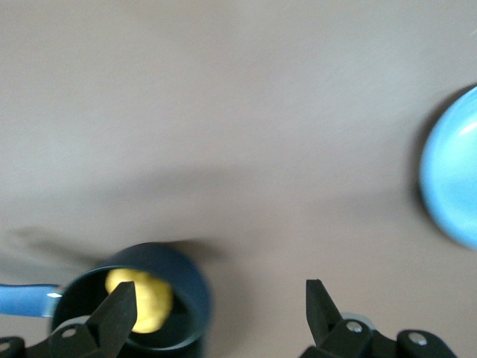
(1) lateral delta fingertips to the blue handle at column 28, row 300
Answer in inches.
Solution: Left 8.4 inches.
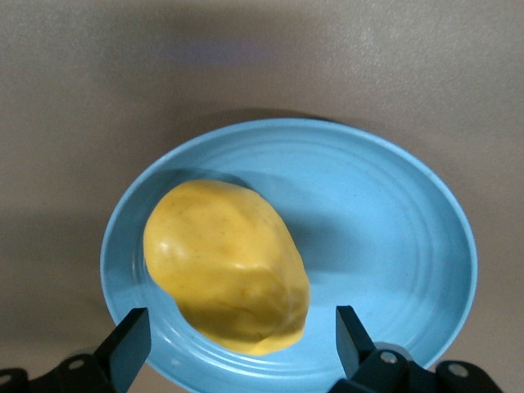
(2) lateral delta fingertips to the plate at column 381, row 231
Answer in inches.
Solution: Right 2.9 inches.
